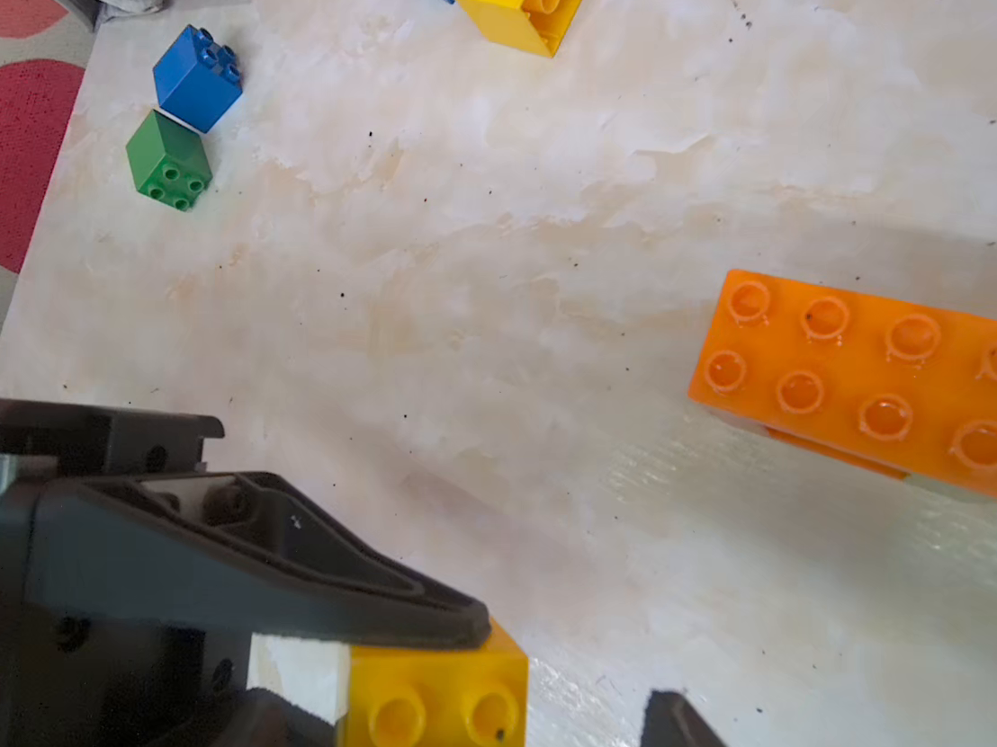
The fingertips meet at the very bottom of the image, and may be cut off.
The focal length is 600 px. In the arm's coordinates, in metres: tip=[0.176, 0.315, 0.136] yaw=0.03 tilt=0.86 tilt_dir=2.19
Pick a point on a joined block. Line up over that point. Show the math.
Joined block: at (431, 731)
Going straight down, the gripper lands at: (485, 720)
Gap right in the picture ≈ -0.009 m
Gap up in the picture ≈ -0.002 m
Picture right, in the arm's axes = (cos(yaw), sin(yaw)) = (cos(0.03), sin(0.03)) = (1.000, 0.030)
Picture up, in the arm's axes = (-sin(yaw), cos(yaw)) = (-0.030, 1.000)
Move = gap right · picture right + gap up · picture up = -0.009 · (1.000, 0.030) + (-0.002) · (-0.030, 1.000) = (-0.009, -0.002) m
Target = tip + move = (0.176, 0.315) + (-0.009, -0.002) = (0.167, 0.313) m
Distance to move = √((-0.009)² + (-0.002)²) = 0.009 m
Lined up already (within 0.02 m)? 0.009 < 0.02, so yes
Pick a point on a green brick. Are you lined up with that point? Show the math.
Green brick: at (167, 157)
Going straight down, the gripper lands at: (485, 720)
Gap right in the picture ≈ -0.263 m
Gap up in the picture ≈ 0.230 m
Picture right, in the arm's axes = (cos(yaw), sin(yaw)) = (cos(0.03), sin(0.03)) = (1.000, 0.030)
Picture up, in the arm's axes = (-sin(yaw), cos(yaw)) = (-0.030, 1.000)
Move = gap right · picture right + gap up · picture up = -0.263 · (1.000, 0.030) + 0.230 · (-0.030, 1.000) = (-0.270, 0.222) m
Target = tip + move = (0.176, 0.315) + (-0.270, 0.222) = (-0.094, 0.537) m
Distance to move = √((-0.270)² + 0.222²) = 0.350 m
Lined up (within 0.02 m)? 0.350 ≥ 0.02, so no
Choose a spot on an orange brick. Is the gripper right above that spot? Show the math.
Orange brick: at (911, 390)
Going straight down, the gripper lands at: (485, 720)
Gap right in the picture ≈ 0.068 m
Gap up in the picture ≈ 0.056 m
Picture right, in the arm's axes = (cos(yaw), sin(yaw)) = (cos(0.03), sin(0.03)) = (1.000, 0.030)
Picture up, in the arm's axes = (-sin(yaw), cos(yaw)) = (-0.030, 1.000)
Move = gap right · picture right + gap up · picture up = 0.068 · (1.000, 0.030) + 0.056 · (-0.030, 1.000) = (0.066, 0.058) m
Target = tip + move = (0.176, 0.315) + (0.066, 0.058) = (0.242, 0.373) m
Distance to move = √(0.066² + 0.058²) = 0.088 m
Lined up (within 0.02 m)? 0.088 ≥ 0.02, so no
